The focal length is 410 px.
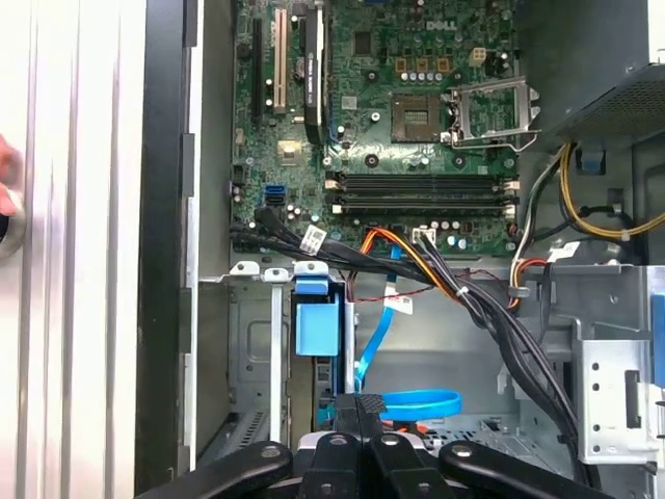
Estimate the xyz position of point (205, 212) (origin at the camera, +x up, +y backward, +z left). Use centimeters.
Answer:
(3.0, -29.2, 8.8)

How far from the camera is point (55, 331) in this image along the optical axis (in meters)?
0.370

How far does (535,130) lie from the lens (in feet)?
1.081

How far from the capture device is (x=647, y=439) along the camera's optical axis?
20.1 centimetres

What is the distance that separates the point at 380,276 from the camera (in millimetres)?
310

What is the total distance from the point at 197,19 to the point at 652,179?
36.8cm

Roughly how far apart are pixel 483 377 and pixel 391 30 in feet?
1.038

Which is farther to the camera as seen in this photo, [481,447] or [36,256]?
[36,256]

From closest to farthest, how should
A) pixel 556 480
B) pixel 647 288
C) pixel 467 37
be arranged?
1. pixel 556 480
2. pixel 647 288
3. pixel 467 37

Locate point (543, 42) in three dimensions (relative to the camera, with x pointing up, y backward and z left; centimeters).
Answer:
(16.7, -32.0, -16.8)

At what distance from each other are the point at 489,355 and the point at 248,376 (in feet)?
0.701

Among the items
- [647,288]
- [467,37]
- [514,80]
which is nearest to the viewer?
[647,288]

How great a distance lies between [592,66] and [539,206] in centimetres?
12.7

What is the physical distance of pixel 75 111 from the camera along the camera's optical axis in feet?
1.243

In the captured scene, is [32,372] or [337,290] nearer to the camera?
[337,290]

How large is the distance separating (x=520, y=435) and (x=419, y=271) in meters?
0.170

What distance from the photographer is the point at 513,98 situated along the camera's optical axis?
351 millimetres

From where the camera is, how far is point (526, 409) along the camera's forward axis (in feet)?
1.111

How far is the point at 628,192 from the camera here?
360mm

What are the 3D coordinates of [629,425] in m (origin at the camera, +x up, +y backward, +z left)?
(-0.084, -0.201, -0.147)

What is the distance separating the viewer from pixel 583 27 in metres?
0.269

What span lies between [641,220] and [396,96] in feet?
0.780

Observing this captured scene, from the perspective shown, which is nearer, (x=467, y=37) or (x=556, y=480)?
(x=556, y=480)
